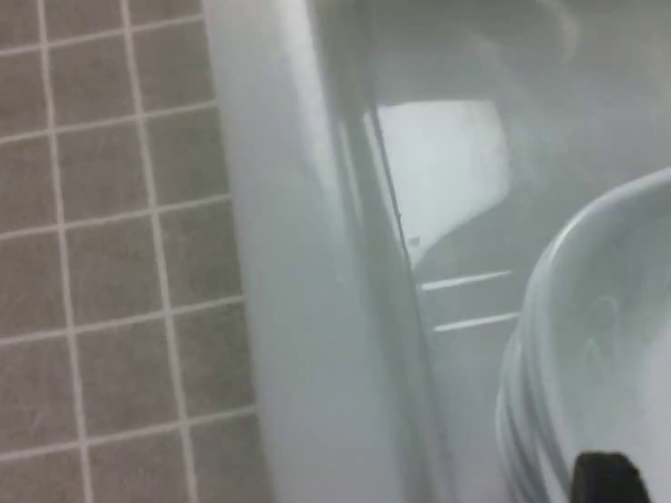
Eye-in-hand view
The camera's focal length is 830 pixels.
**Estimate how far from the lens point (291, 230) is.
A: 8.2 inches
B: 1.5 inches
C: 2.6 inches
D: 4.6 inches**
A

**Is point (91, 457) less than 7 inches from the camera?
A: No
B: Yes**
A

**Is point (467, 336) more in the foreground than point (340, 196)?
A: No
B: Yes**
A

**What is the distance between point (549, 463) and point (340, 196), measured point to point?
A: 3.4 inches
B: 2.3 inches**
A

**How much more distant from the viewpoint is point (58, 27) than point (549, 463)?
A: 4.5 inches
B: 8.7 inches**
B

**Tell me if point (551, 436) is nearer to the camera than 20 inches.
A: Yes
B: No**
A

